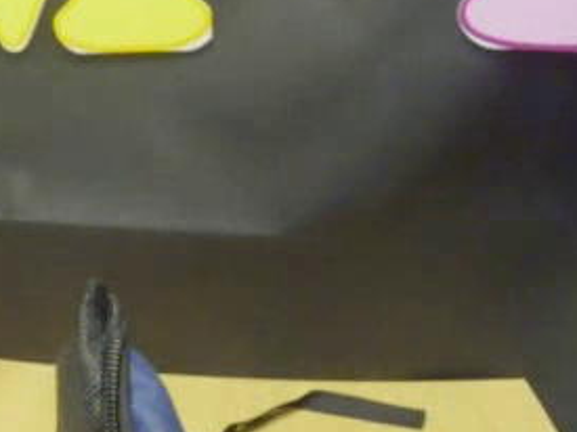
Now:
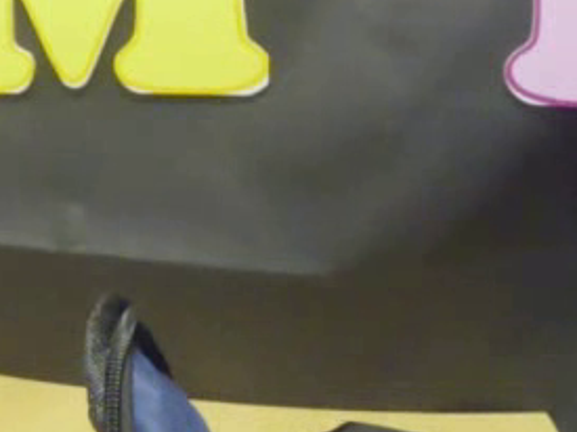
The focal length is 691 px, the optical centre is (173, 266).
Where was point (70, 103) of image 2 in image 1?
[11, 68]
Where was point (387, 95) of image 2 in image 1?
[335, 45]
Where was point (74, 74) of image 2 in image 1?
[14, 38]
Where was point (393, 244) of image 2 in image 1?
[349, 202]
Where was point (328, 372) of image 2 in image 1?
[288, 339]
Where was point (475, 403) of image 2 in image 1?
[446, 370]
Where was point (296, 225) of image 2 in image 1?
[247, 185]
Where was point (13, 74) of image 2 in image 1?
out of view
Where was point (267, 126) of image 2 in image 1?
[214, 83]
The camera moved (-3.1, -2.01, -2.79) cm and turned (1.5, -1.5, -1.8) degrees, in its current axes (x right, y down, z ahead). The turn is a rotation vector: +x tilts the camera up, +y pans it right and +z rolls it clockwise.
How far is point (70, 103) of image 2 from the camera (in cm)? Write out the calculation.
Match in image 1: (11, 68)
Lens distortion: too large to triangulate
Estimated depth ≈ 67.1 cm
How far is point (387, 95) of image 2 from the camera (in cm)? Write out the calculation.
Match in image 1: (335, 45)
Lens distortion: too large to triangulate
Estimated depth ≈ 55.8 cm
